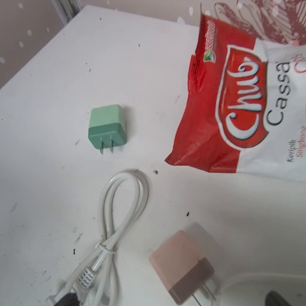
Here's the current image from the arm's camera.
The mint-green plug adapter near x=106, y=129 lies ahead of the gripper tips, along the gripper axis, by 192 millimetres.
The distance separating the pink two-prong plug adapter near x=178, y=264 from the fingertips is 87 millimetres.
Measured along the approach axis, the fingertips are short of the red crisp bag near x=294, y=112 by 153 millimetres.
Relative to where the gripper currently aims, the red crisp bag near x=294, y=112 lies 125 millimetres right and 52 millimetres up.
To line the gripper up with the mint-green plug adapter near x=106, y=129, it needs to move 76 millimetres left.
